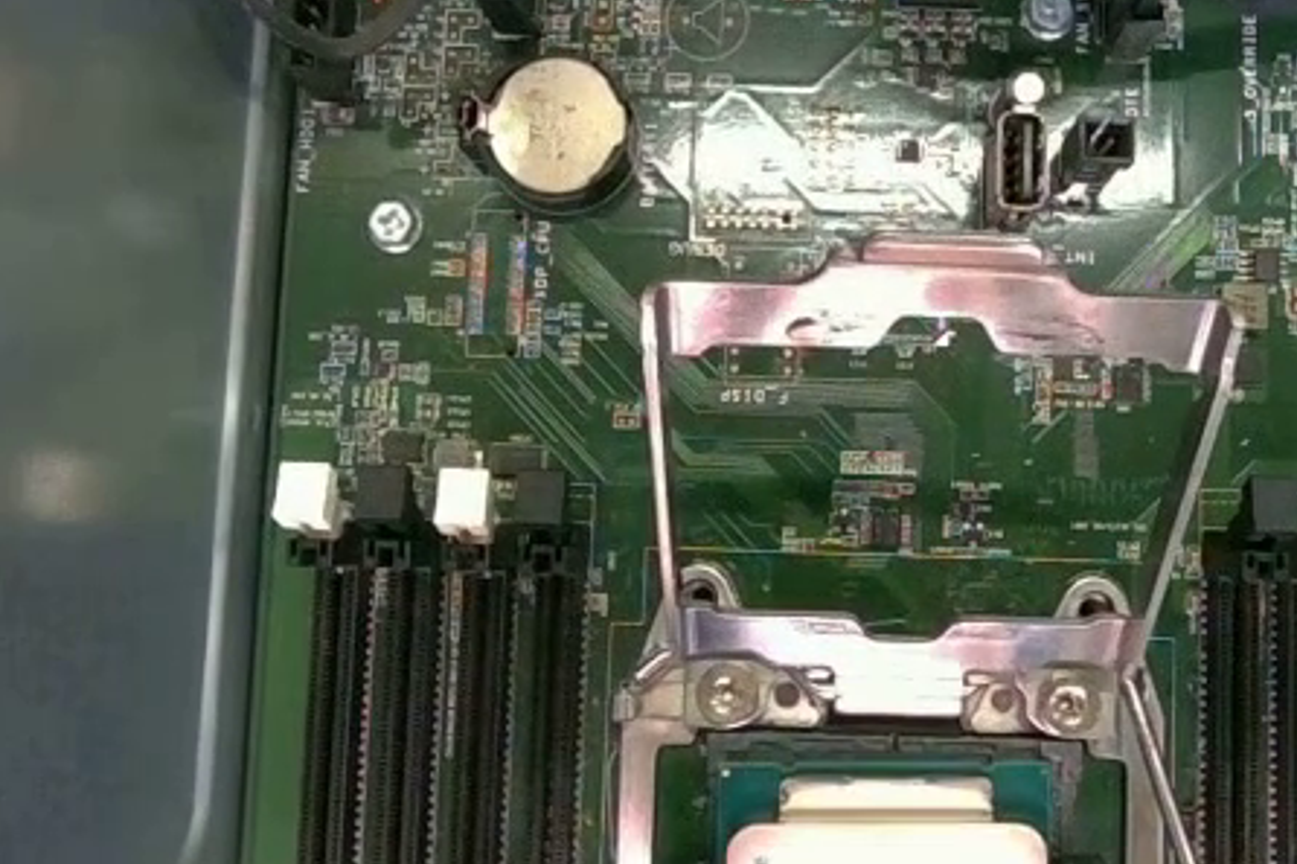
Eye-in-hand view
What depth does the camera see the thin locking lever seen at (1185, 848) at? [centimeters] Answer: The thin locking lever seen at (1185, 848) sits 15.8 centimeters from the camera.
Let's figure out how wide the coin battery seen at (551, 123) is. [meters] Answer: The true width of the coin battery seen at (551, 123) is 0.021 meters.
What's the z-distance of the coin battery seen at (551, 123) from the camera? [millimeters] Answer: Measured from the camera, the coin battery seen at (551, 123) is 163 millimeters away.
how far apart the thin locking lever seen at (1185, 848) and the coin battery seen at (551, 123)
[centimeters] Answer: The straight-line distance between the thin locking lever seen at (1185, 848) and the coin battery seen at (551, 123) is 13.4 centimeters.
